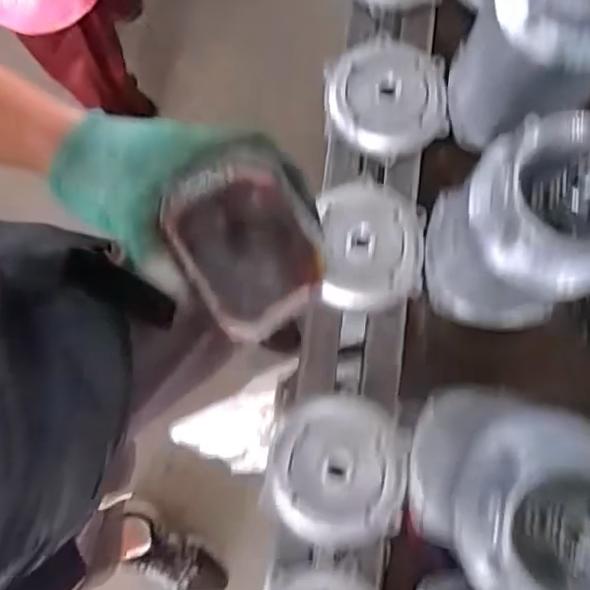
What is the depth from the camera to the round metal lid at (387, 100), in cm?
59.6
